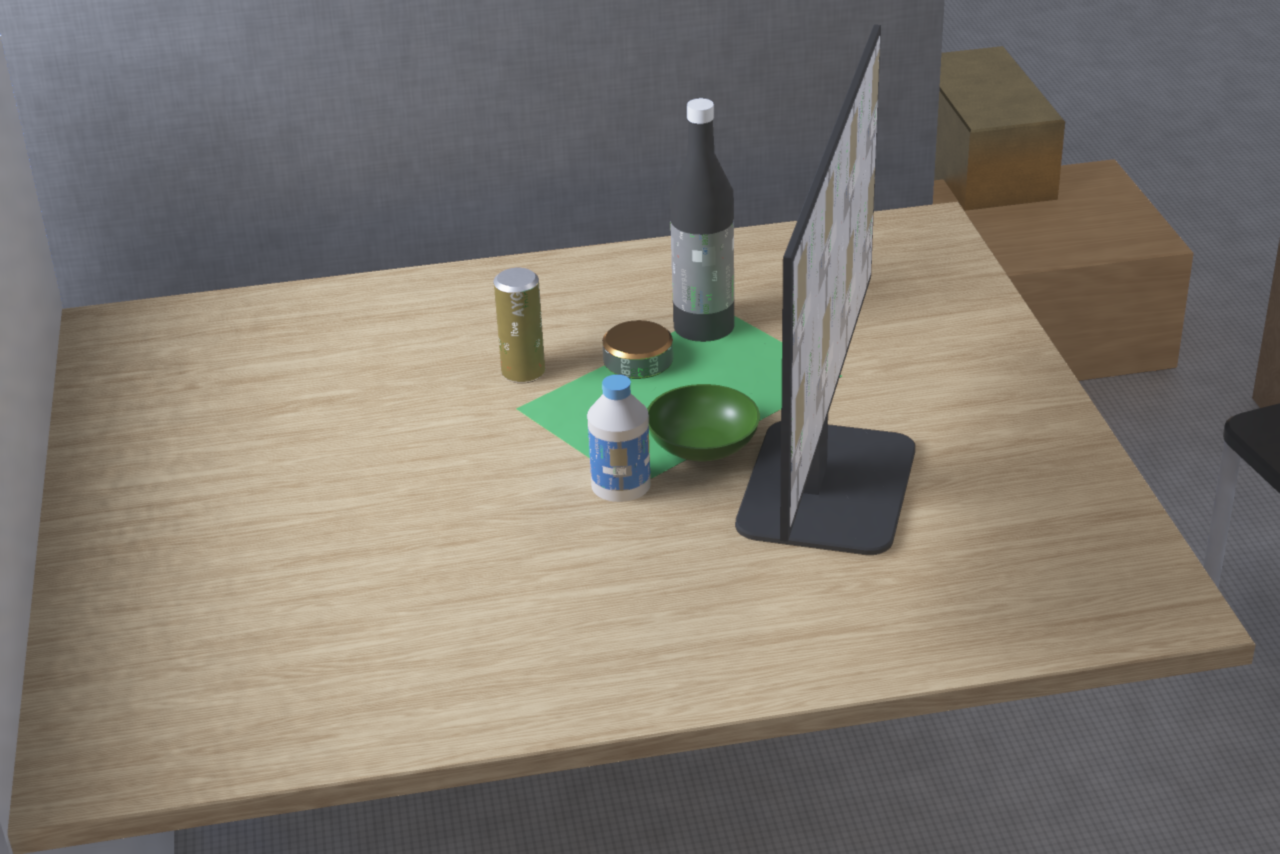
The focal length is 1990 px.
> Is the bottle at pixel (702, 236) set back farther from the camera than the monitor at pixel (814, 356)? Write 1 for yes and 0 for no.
1
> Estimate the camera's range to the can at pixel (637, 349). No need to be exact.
~2.4 m
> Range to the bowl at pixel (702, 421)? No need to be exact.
~2.3 m
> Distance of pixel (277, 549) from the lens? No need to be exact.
~2.1 m
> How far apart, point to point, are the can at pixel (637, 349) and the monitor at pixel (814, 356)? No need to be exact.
~0.5 m
